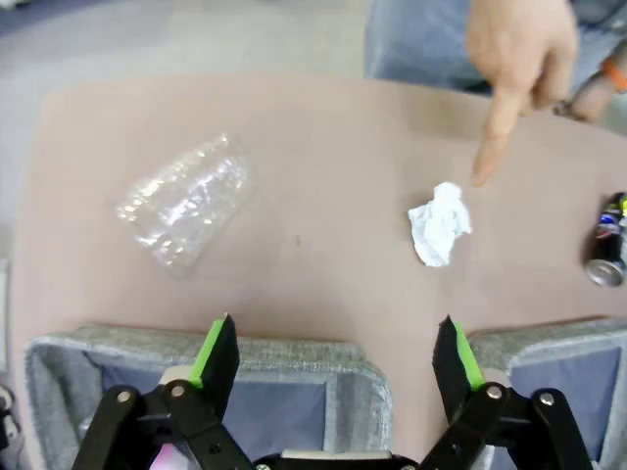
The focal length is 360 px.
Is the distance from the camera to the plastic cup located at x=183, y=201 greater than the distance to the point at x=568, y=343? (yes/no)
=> yes
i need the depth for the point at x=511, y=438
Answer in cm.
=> The depth is 8.7 cm.
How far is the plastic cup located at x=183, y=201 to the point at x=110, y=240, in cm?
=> My estimate is 8.4 cm.
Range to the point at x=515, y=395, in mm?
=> 92 mm.
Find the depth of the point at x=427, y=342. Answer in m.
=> The point at x=427, y=342 sits about 0.309 m away.
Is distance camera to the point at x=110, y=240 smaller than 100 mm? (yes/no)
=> no
